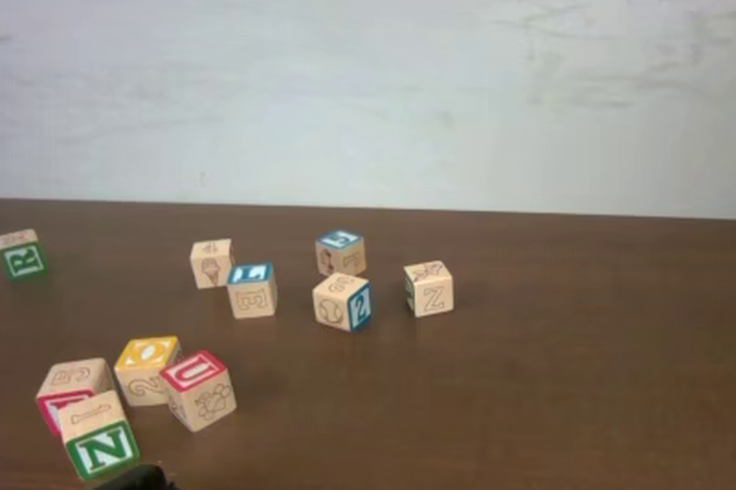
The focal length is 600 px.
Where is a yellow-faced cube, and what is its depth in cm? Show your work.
Position in the image: (151, 353)
Edges: (146, 338), (146, 404)
Apparent size = 404 - 338 = 66 px
Real size ≈ 4.1 cm
Distance from the camera = focal length × real size / apparent size = 600 × 4.1 / 66 = 37.3 cm
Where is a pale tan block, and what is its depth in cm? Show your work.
Position in the image: (428, 276)
Edges: (425, 262), (433, 313)
Apparent size = √((433 - 425)² + (313 - 262)²) = 52 px
Real size ≈ 3.9 cm
Distance from the camera = focal length × real size / apparent size = 600 × 3.9 / 52 = 45.0 cm
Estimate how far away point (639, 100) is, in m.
0.557
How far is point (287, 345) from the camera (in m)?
0.423
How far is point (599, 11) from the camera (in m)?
0.522
